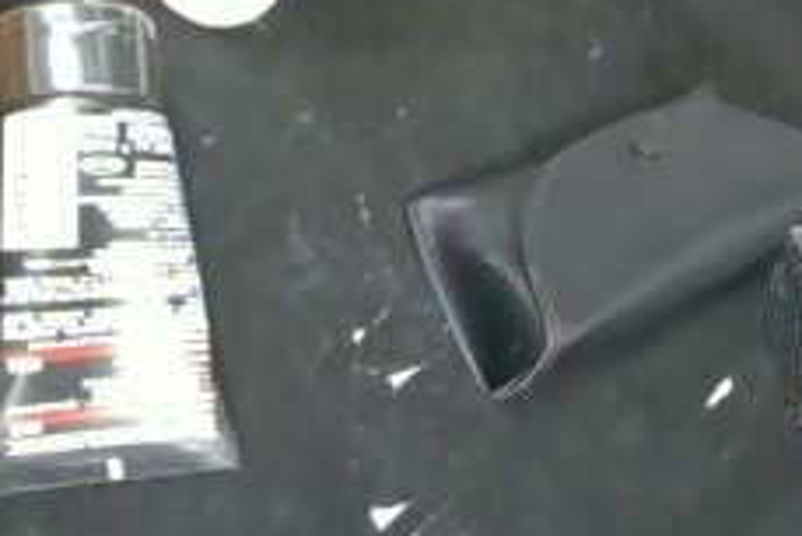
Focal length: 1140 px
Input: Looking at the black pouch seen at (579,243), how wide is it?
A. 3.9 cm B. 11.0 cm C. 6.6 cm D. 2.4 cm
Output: C. 6.6 cm
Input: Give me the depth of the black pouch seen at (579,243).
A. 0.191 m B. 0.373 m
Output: B. 0.373 m
